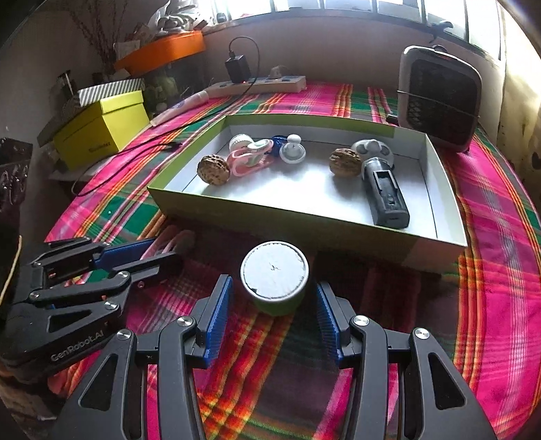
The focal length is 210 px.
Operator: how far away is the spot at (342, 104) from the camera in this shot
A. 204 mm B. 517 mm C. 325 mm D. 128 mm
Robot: C. 325 mm
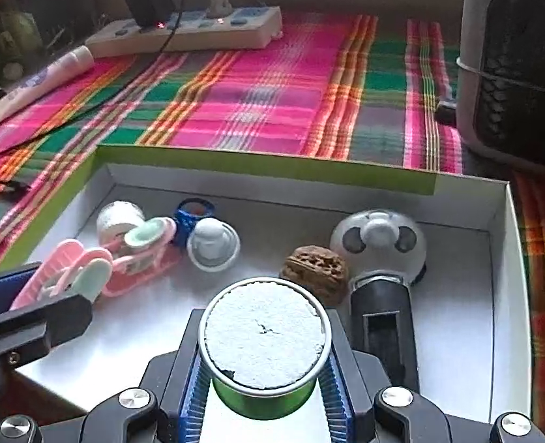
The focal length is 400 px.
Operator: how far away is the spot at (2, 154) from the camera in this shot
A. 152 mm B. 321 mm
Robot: B. 321 mm
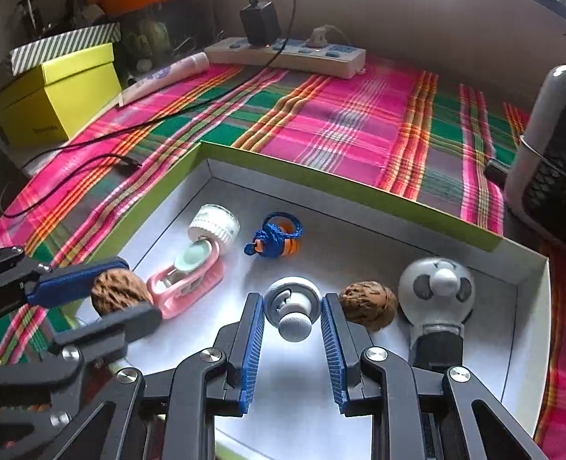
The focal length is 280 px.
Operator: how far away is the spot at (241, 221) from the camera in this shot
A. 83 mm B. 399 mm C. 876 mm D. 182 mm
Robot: D. 182 mm
